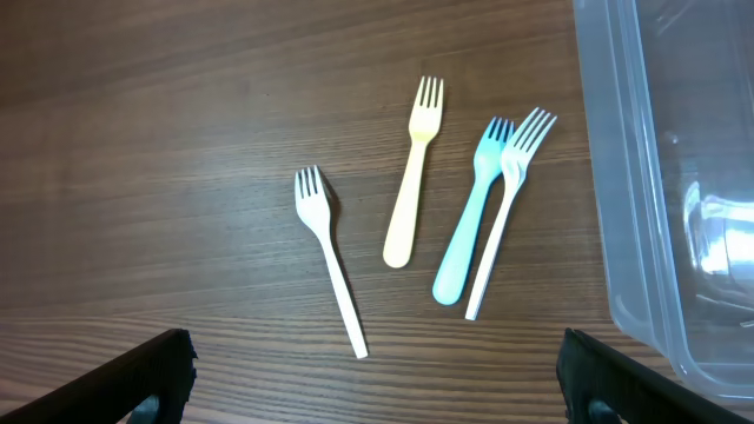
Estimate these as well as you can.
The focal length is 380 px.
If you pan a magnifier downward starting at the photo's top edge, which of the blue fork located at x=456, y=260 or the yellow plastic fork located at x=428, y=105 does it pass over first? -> the yellow plastic fork
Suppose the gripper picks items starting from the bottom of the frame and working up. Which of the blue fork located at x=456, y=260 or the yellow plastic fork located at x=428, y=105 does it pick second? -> the yellow plastic fork
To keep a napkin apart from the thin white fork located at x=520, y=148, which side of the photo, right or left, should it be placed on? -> left
